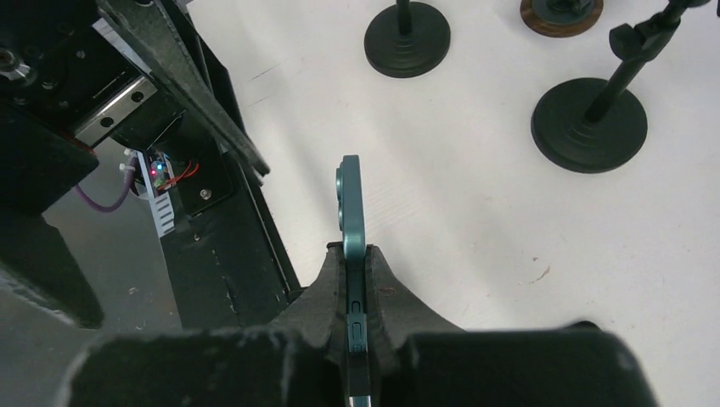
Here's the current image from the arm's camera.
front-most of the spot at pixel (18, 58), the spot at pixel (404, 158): spot at pixel (18, 58)
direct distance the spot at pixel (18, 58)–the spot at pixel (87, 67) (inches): 1.0
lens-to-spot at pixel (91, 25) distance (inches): 6.5
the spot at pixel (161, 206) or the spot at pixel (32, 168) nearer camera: spot at pixel (32, 168)
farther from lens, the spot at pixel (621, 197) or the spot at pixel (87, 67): spot at pixel (621, 197)
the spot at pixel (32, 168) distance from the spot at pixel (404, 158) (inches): 13.3
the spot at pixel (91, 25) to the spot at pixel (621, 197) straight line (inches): 17.8
